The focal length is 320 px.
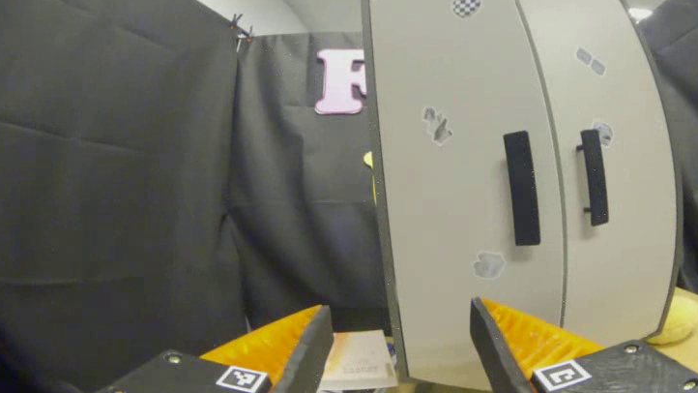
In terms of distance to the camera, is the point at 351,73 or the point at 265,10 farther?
the point at 265,10

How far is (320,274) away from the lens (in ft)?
3.390

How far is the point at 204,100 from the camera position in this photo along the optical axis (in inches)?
39.15

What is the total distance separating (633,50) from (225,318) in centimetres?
133.0

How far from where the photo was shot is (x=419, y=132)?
16.87 inches

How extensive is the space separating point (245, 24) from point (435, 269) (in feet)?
4.807

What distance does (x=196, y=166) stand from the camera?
0.949 meters

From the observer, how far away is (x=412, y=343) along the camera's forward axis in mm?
465

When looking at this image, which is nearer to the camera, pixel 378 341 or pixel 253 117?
pixel 378 341

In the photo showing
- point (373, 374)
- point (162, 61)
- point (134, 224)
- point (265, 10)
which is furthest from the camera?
point (265, 10)

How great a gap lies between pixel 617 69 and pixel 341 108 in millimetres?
984

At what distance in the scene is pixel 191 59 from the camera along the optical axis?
3.066 ft

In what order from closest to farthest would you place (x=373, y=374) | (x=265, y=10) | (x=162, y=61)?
(x=373, y=374) < (x=162, y=61) < (x=265, y=10)

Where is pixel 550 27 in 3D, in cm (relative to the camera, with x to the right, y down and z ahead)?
(29.1, -27.2, 31.4)

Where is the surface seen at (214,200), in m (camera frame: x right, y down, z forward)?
(-0.467, 0.031, 1.003)

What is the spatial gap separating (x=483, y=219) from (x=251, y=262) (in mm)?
883

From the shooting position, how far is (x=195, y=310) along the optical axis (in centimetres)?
83.4

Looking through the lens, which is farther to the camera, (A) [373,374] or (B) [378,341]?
(B) [378,341]

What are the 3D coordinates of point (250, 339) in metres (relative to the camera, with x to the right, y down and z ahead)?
(-0.042, 0.068, 0.111)

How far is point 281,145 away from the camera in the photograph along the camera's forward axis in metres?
1.107

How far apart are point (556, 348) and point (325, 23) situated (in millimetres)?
3365

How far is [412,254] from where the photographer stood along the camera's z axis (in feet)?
1.471

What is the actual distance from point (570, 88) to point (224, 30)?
1329mm
